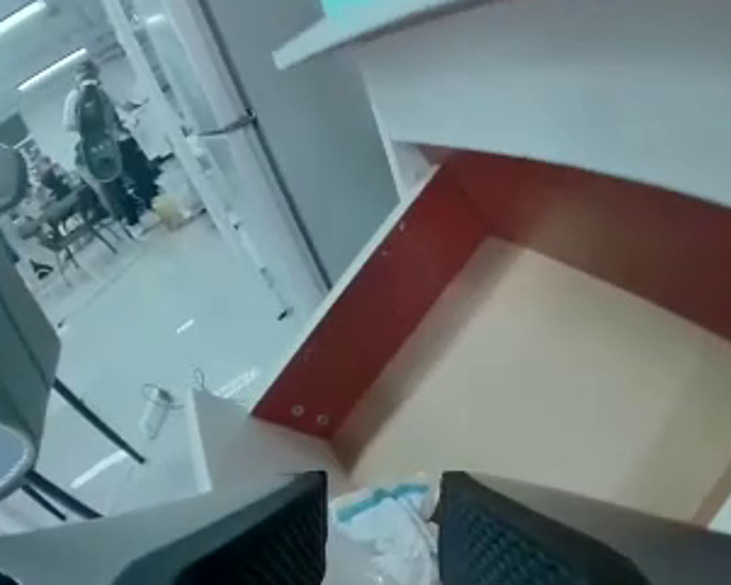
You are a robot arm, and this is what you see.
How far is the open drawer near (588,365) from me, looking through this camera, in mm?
Depth: 221 mm.
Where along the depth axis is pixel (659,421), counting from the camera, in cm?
I'd say 17.7 cm.
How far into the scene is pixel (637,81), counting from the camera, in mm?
Its depth is about 96 mm.
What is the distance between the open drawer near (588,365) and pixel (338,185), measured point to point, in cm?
Roughly 56.0 cm in a straight line.
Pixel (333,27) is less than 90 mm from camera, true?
no
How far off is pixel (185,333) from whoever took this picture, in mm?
1489 mm or so.
